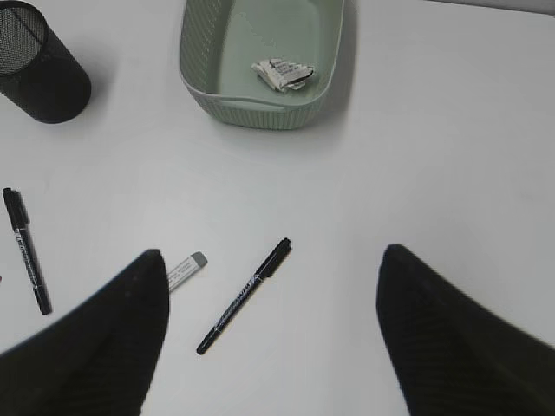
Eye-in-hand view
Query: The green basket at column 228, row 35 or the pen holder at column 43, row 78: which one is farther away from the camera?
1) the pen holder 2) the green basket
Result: 2
